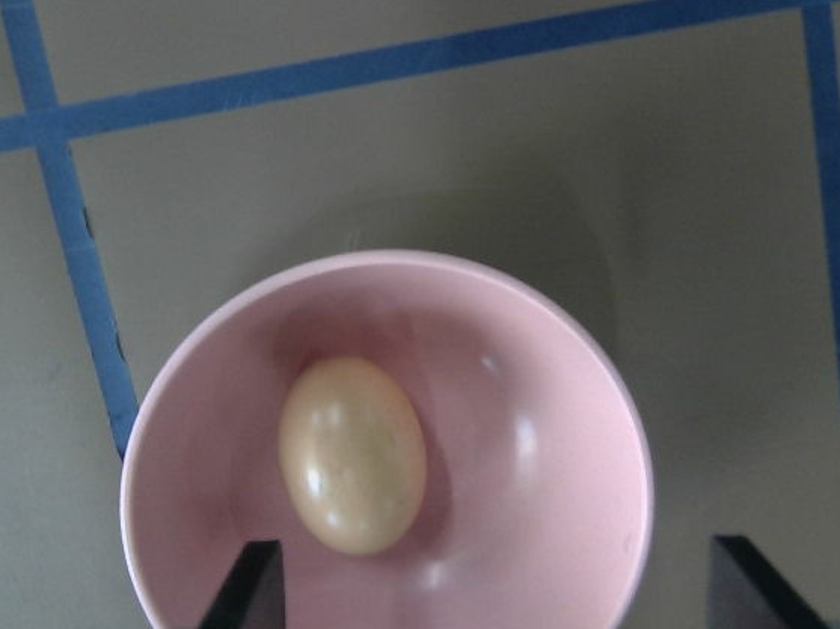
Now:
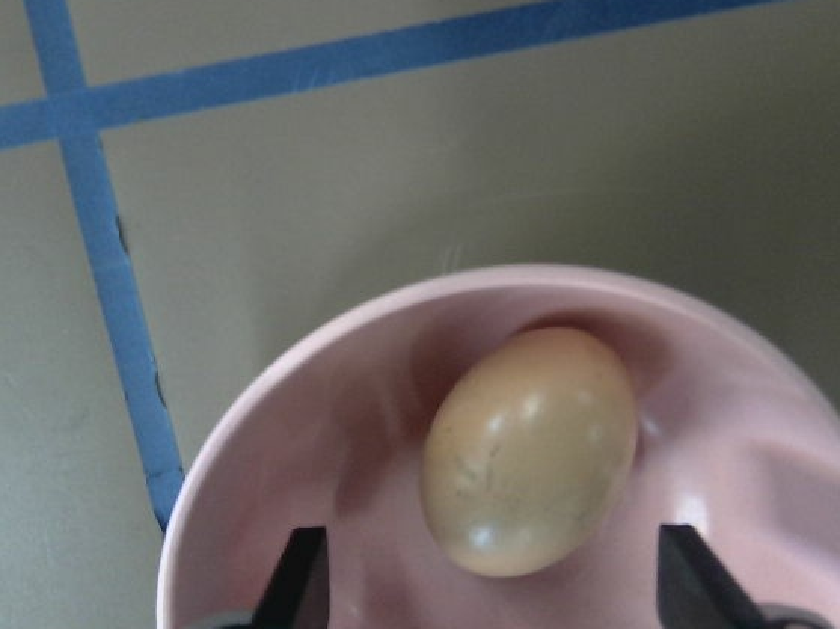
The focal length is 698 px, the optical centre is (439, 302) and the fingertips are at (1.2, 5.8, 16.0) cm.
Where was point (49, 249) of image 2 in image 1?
[28, 234]
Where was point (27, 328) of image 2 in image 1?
[11, 298]
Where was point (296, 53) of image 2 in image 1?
[226, 80]
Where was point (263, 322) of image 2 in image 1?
[202, 291]
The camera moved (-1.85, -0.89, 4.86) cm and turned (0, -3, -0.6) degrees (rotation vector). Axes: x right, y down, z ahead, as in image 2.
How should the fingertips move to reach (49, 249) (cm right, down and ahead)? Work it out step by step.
In image 1: (28, 234)
Lens distortion: small
Without the rotation = (28, 234) rotated by (0, 3, 0.6) degrees = (76, 232)
Parallax in x = 76 - 49 = 27 px
Pixels from centre = 76 - 439 = -363 px
Depth = (focal length * move right - pixels from centre * move ahead) / parallax = (698 * (-1.85) - (-363) * 4.86) / 27 = (-1291.3 - (-1764.18)) / 27 = 472.88 / 27 = 17.5 cm
Right of the camera = (x - centre x) * depth / focal length = (49 - 439) * 17.5 / 698 = -9.8 cm
Down from the camera = (y - centre y) * depth / focal length = (249 - 302) * 17.5 / 698 = -1.3 cm
From the fingertips = (right, down, depth) - fingertips = (-9.8, -1.3, 17.5) - (1.2, 5.8, 16.0) = (-11.0, -7.1, 1.5) cm
Is that point where the fingertips would close? no
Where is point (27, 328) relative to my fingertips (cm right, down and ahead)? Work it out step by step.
In image 1: (11, 298)
Lens distortion: small
Without the rotation = (11, 298) rotated by (0, 3, 0.6) degrees = (60, 294)
Parallax in y = 294 - 328 = -34 px
Pixels from centre = 294 - 302 = -8 px
Depth = (focal length * move down - pixels from centre * move ahead) / parallax = (698 * (-0.89) - (-8) * 4.86) / (-34) = (-621.22 - (-38.88)) / (-34) = -582.34 / (-34) = 17.1 cm
Right of the camera = (x - centre x) * depth / focal length = (27 - 439) * 17.1 / 698 = -10.1 cm
Down from the camera = (y - centre y) * depth / focal length = (328 - 302) * 17.1 / 698 = 0.6 cm
From the fingertips = (right, down, depth) - fingertips = (-10.1, 0.6, 17.1) - (1.2, 5.8, 16.0) = (-11.3, -5.2, 1.1) cm
Is that point where the fingertips would close? no
